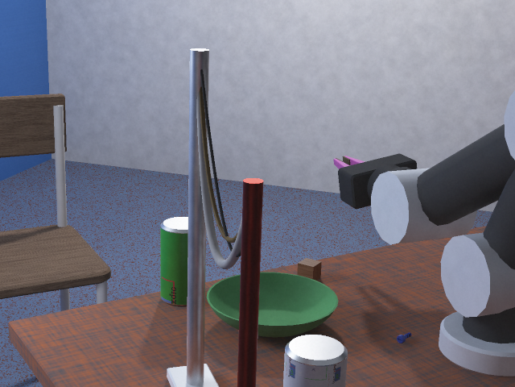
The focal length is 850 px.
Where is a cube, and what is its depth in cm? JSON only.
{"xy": [310, 268], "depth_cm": 136.7}
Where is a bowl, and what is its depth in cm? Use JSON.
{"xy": [277, 303], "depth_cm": 127.6}
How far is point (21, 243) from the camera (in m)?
2.361
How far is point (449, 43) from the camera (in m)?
4.163
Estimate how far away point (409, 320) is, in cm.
125.0
